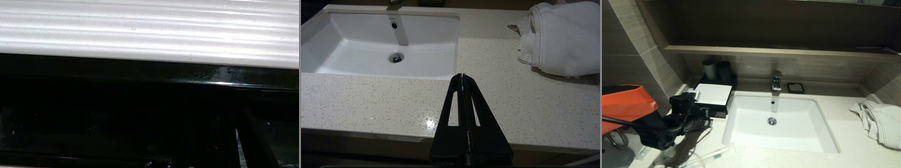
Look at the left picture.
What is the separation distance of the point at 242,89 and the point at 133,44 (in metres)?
0.035

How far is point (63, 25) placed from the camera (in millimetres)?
100

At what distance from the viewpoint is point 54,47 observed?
97mm

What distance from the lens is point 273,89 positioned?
0.281 ft

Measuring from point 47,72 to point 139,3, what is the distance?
1.37 inches

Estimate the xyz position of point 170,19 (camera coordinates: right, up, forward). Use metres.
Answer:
(0.007, 0.020, 0.097)

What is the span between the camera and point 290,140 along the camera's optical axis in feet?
0.459

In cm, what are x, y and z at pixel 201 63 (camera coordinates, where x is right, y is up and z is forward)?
(1.6, 0.6, 9.0)

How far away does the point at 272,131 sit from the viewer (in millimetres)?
142

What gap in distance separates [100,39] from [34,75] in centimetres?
2.1

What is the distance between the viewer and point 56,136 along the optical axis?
5.91 inches

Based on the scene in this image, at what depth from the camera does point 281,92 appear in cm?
8.7

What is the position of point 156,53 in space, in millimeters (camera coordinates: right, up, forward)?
(3, 9, 93)

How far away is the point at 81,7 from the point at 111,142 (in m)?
0.069

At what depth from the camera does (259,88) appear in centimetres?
8.6

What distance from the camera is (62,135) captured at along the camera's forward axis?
150 mm

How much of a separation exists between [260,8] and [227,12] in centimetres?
1.1

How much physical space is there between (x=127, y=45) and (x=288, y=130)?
0.307 feet
